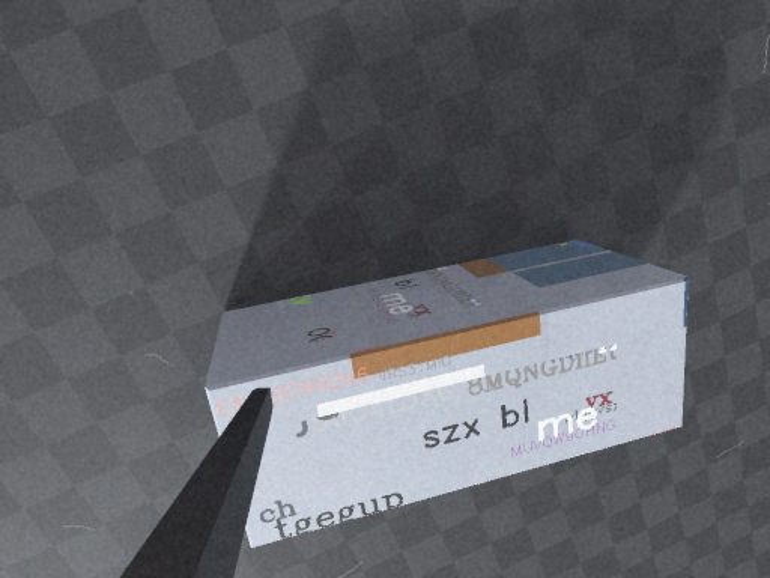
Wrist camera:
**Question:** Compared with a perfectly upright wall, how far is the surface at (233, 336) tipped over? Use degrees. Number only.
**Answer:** 0

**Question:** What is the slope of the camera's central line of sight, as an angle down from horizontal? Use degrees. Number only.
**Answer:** 69

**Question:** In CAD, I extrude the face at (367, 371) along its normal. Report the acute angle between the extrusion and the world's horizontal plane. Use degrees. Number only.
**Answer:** 90

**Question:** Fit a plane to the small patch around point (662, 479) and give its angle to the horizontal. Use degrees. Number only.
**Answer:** 0

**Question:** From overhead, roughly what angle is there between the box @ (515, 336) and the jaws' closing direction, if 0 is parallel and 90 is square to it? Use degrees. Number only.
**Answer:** 8

